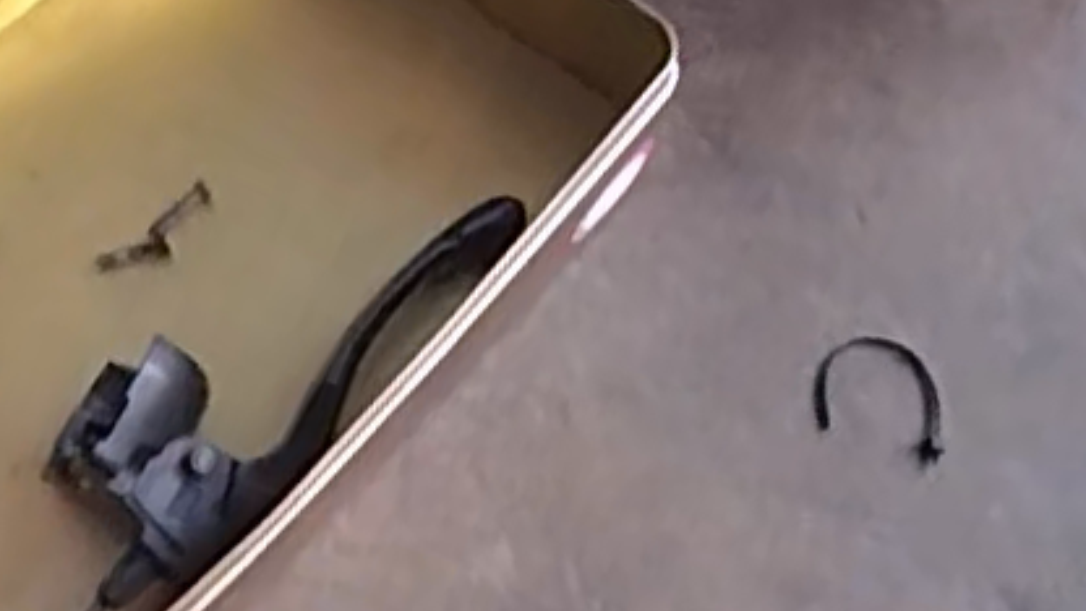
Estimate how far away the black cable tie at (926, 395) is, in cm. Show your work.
Edge pixels: (810, 402), (943, 402)
Actual size ≈ 4.3 cm
Size in pixels = 943 − 810 = 133 px
Focal length ≈ 1590 px
Distance from the camera = focal length × actual size / size in pixels = 1590 × 4.3 / 133 = 51.4 cm
